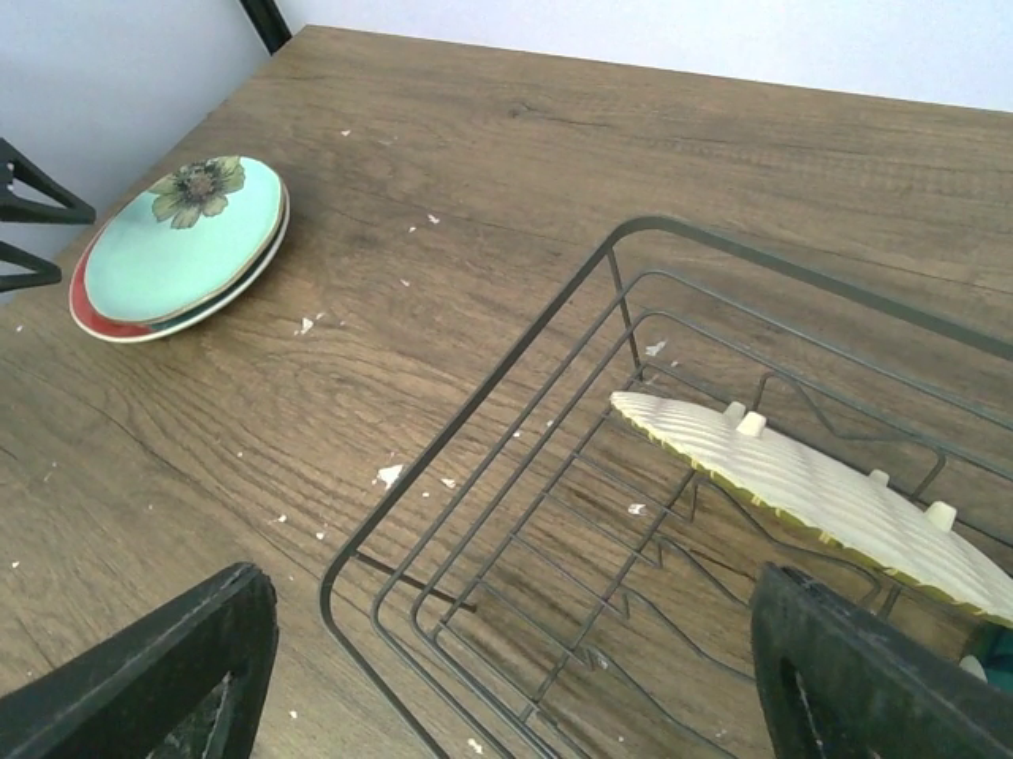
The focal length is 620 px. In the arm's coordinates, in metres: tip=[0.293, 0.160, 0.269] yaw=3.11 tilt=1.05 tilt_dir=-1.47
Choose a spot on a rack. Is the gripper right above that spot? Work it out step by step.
Rack: pixel (564, 600)
Where the gripper would land: (626, 735)
Gap right in the picture ≈ -0.028 m
Gap up in the picture ≈ 0.066 m
Picture right, in the arm's axes = (cos(yaw), sin(yaw)) = (cos(3.11), sin(3.11)) = (-1.000, 0.032)
Picture up, in the arm's axes = (-sin(yaw), cos(yaw)) = (-0.032, -1.000)
Move = gap right · picture right + gap up · picture up = -0.028 · (-1.000, 0.032) + 0.066 · (-0.032, -1.000) = (0.026, -0.067) m
Target = tip + move = (0.293, 0.160) + (0.026, -0.067) = (0.319, 0.093) m
Distance to move = √(0.026² + (-0.067)²) = 0.072 m
Lined up (within 0.02 m)? 0.072 ≥ 0.02, so no
